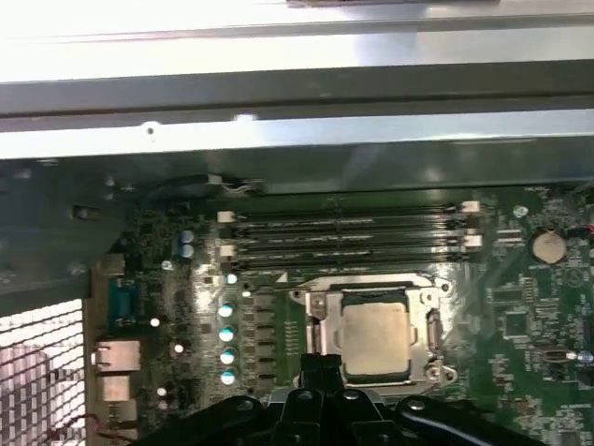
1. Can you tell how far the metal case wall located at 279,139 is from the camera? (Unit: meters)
0.090 m
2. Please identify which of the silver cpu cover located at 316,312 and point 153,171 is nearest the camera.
point 153,171
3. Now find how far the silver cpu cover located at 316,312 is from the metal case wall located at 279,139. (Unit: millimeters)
161 mm
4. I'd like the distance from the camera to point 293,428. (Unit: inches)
3.7 in
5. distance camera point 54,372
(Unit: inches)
6.8 in
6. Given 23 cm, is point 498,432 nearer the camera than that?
yes
